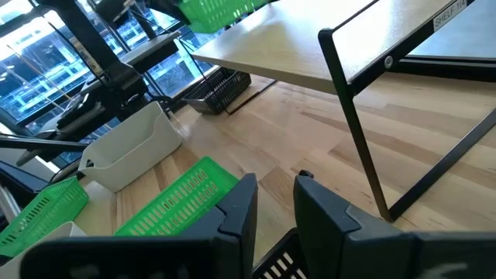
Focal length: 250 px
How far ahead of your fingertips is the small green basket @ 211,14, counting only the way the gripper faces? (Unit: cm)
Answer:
31.1 centimetres
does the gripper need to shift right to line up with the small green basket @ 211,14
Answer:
no
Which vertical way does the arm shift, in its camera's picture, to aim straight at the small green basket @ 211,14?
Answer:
up
